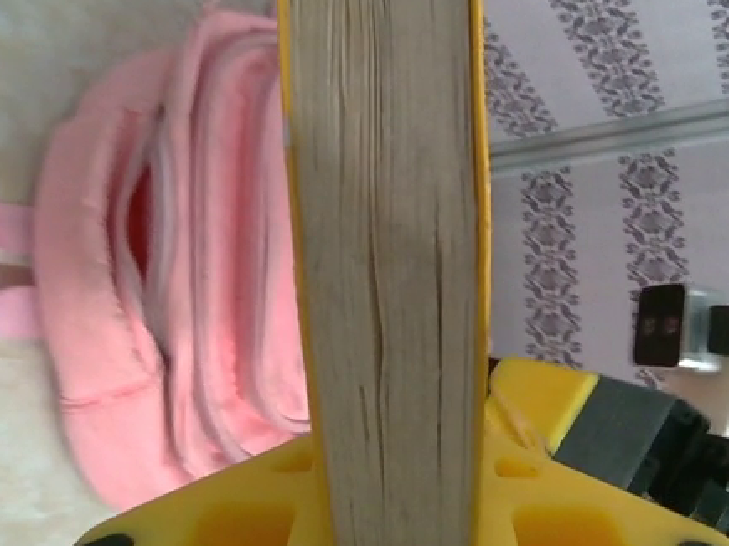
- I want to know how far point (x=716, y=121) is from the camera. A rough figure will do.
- 0.76 meters
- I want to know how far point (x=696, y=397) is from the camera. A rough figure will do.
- 0.29 meters
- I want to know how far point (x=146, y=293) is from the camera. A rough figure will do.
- 0.31 meters
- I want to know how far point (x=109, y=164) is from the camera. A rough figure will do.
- 0.31 meters
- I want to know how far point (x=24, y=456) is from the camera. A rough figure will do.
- 0.32 meters
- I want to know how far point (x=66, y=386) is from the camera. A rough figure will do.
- 0.31 meters
